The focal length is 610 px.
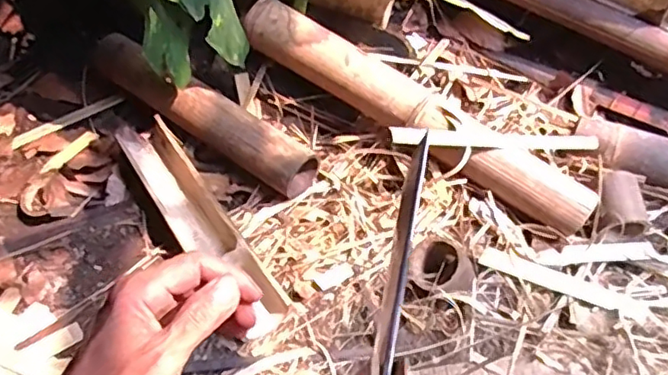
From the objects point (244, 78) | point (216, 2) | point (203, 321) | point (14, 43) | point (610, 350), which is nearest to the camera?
point (203, 321)

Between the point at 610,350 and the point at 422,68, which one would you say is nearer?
the point at 610,350

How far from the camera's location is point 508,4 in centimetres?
105.9

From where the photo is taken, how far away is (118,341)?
32.8cm

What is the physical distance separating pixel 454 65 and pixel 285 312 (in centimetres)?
55.4

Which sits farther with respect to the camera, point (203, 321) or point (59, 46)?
point (59, 46)

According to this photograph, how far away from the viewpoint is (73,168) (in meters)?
0.944

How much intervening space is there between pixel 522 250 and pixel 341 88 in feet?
1.121

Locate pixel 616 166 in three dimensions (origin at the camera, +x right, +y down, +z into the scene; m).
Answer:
(0.412, -0.031, 0.889)

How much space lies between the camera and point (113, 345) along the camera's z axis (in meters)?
0.327

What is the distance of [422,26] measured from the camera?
3.677 feet

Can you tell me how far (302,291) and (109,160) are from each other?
1.226 ft

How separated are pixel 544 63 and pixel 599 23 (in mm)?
131

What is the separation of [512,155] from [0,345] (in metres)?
0.706

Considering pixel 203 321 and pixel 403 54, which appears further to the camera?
pixel 403 54

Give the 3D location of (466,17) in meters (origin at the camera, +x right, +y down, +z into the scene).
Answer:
(0.240, -0.309, 1.107)

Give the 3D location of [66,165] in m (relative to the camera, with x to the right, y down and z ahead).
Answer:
(-0.414, -0.035, 0.946)

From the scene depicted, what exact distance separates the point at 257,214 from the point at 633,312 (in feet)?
1.708

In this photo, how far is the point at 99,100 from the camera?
1.027 metres

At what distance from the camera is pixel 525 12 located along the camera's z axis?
1059mm

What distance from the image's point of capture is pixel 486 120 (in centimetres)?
100.8

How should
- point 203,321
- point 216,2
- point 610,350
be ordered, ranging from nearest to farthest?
point 203,321, point 610,350, point 216,2

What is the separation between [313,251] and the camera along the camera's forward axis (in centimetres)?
83.3
